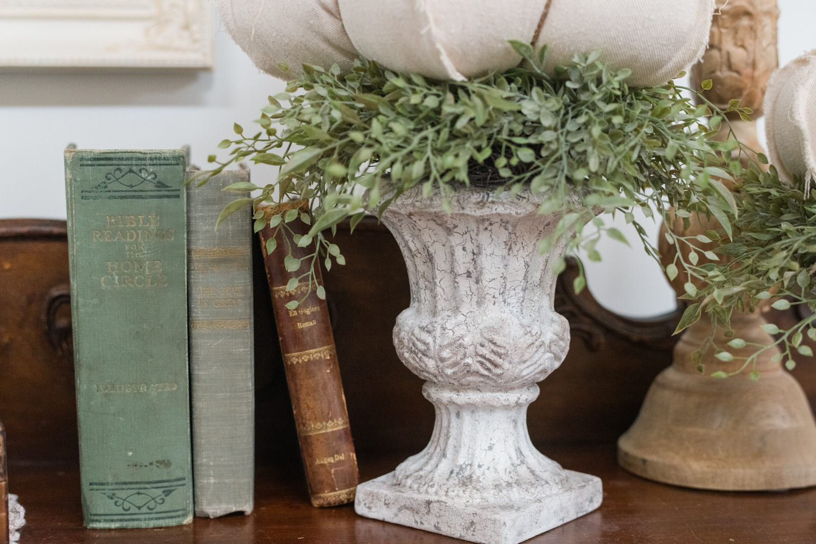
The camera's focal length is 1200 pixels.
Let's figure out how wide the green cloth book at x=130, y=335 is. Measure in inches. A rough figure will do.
3in
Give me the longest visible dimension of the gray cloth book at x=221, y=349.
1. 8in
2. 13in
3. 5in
1. 8in
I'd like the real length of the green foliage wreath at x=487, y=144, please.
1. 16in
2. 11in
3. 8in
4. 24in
2. 11in
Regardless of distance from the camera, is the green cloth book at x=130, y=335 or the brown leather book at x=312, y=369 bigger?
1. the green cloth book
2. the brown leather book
1. the green cloth book
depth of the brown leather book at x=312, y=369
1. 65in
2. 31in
2. 31in
